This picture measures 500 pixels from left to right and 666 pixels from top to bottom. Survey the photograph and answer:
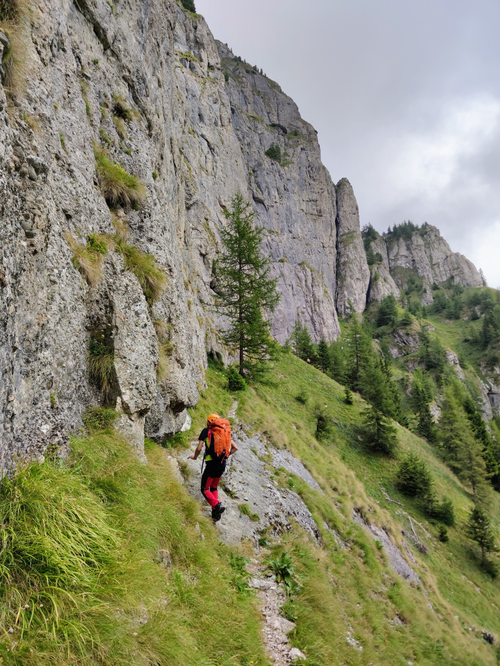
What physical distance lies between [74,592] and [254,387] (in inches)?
654

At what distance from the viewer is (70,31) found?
27.8 ft

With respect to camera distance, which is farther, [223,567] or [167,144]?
[167,144]

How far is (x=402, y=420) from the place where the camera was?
39156 millimetres

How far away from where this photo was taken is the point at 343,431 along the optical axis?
24.8 meters

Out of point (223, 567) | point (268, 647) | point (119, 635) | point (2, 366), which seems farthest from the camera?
point (223, 567)

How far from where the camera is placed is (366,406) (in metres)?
30.9

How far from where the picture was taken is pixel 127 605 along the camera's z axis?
2852 mm

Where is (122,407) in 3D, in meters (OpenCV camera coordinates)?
(-2.58, 1.50, 6.00)

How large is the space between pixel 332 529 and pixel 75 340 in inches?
392

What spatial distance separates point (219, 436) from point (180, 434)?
2852 millimetres

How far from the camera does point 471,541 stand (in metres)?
21.2

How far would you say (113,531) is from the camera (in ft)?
11.3

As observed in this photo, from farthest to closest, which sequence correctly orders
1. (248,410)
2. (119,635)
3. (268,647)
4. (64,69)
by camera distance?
(248,410)
(64,69)
(268,647)
(119,635)

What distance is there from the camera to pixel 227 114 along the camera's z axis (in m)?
56.4

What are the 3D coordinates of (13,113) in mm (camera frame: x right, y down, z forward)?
(-3632, -3378, 4562)

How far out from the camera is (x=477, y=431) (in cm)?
4188

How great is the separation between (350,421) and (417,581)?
14.9m

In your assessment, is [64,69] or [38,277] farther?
[64,69]

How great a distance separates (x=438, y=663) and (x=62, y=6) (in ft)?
65.9

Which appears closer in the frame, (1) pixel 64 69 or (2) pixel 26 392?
(2) pixel 26 392

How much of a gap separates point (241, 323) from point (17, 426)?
16039 mm

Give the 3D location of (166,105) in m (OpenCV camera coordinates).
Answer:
(-4.66, -12.64, 16.48)
